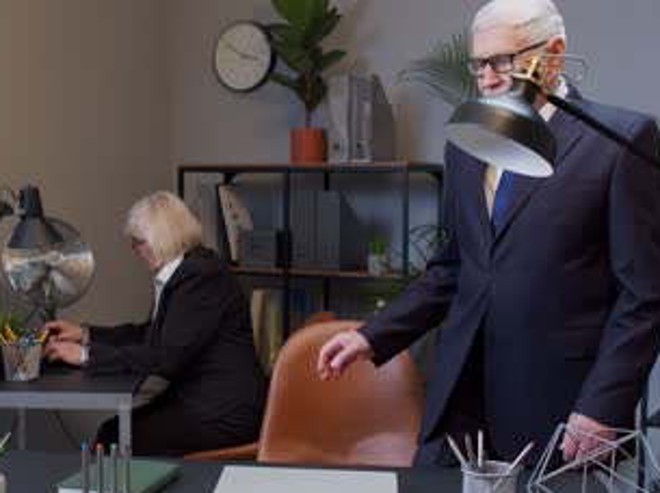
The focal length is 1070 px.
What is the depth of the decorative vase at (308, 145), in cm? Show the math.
Endpoints: (308, 126), (308, 164)
True size ≈ 15.5 cm
Apparent size = 164 - 126 = 38 px
Distance = focal length * true size / apparent size = 1070 * 15.5 / 38 = 436.4 cm
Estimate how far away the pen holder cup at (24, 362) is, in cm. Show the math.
Endpoints: (22, 337), (22, 381)
True size ≈ 13.4 cm
Apparent size = 381 - 337 = 44 px
Distance = focal length * true size / apparent size = 1070 * 13.4 / 44 = 325.9 cm
